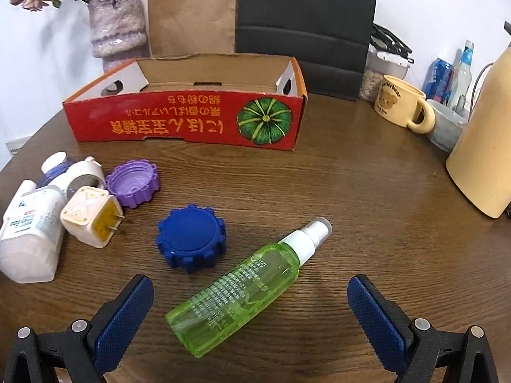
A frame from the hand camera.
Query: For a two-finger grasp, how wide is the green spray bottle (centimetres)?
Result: ~3.1 centimetres
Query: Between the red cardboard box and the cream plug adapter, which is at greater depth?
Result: the red cardboard box
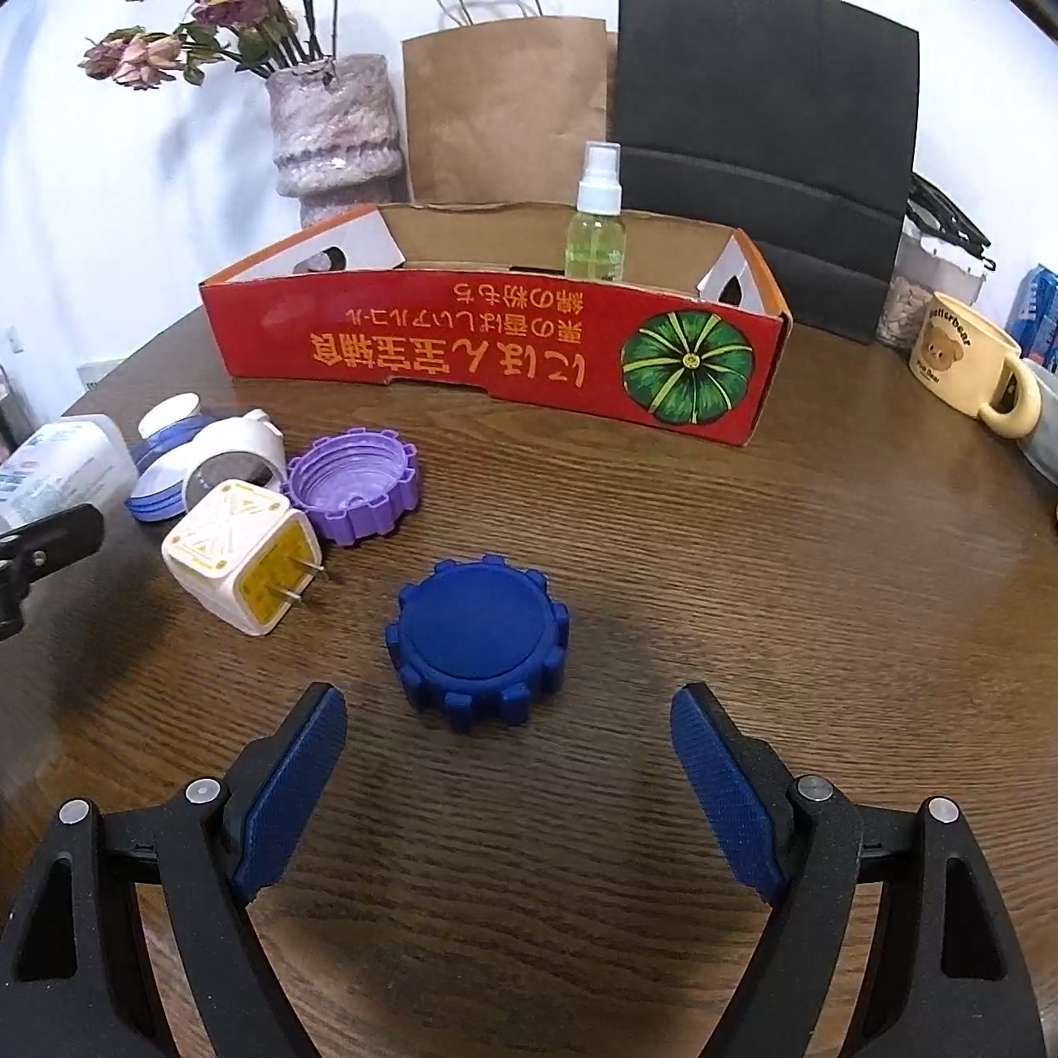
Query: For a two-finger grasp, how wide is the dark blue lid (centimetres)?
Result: ~5.2 centimetres
